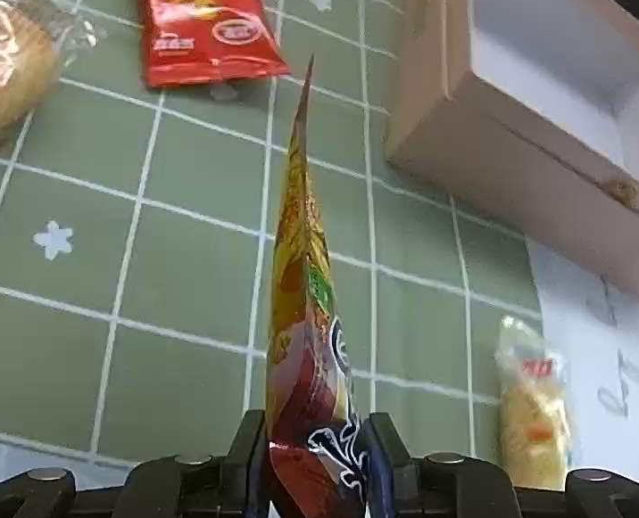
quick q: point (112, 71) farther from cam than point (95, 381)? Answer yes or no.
Yes.

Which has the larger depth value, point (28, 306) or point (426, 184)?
point (426, 184)

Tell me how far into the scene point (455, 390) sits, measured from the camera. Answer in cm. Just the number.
27.1

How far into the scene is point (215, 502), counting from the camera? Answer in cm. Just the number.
9.4

